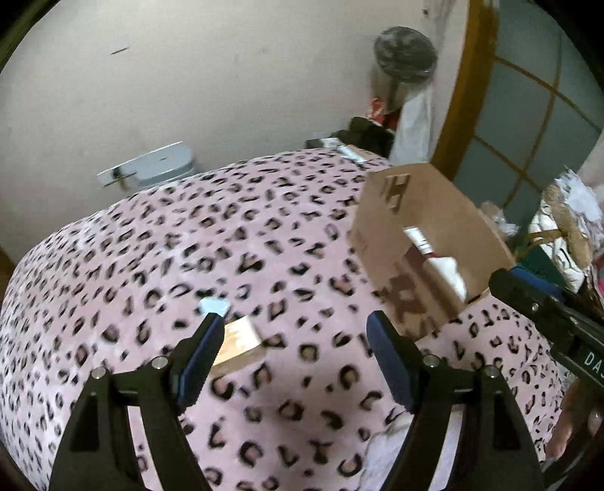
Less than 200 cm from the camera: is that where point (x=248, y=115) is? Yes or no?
Yes.
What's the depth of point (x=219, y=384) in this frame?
26.0 cm.
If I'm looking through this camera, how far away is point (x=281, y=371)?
28.1 cm.
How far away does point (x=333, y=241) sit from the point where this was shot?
42.9 cm.
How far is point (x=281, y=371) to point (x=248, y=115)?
119.1 cm.
